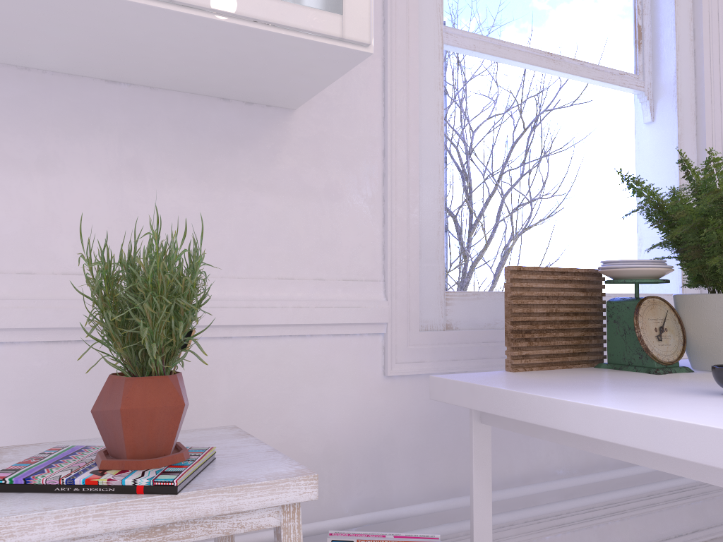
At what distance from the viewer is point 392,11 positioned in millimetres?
1639

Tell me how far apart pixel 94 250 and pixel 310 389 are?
0.57 meters

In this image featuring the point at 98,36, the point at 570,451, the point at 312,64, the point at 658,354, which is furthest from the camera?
the point at 570,451

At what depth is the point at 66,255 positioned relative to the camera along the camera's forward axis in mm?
1257

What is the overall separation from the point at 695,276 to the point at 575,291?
0.27 metres

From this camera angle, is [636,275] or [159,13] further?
[636,275]

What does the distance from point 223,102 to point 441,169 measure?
2.08 feet

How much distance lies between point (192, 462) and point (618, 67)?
2.09 metres

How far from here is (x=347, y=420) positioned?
1.53 metres

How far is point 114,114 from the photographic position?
1.31 meters

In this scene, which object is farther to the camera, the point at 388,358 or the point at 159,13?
the point at 388,358

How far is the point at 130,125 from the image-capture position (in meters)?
1.33

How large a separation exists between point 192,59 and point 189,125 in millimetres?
214

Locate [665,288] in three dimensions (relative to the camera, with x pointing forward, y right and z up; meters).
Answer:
(2.27, 1.10, -0.07)

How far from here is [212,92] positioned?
1380mm

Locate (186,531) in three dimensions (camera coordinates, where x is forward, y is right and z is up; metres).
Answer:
(0.79, -0.22, -0.33)

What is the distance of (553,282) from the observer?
1460 millimetres

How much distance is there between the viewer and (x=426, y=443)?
164 cm

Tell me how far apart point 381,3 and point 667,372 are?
3.73 ft

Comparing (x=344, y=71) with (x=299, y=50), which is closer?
(x=299, y=50)

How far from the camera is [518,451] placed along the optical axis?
70.2 inches

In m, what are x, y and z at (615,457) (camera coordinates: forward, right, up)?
(1.01, 0.41, -0.30)

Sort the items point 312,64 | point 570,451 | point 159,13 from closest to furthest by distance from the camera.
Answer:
point 159,13, point 312,64, point 570,451
